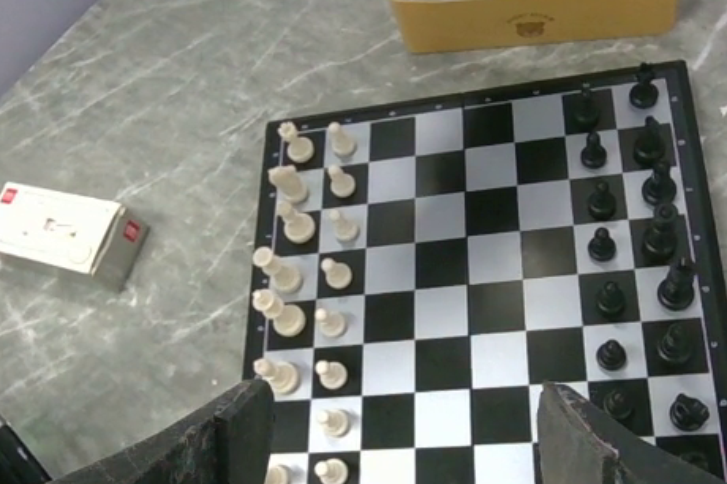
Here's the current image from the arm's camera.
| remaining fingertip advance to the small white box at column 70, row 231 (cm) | 26 |
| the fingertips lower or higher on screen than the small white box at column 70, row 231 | lower |
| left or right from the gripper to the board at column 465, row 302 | right |
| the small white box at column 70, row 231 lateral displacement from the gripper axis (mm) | left 242 |
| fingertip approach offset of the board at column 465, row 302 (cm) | 18 |
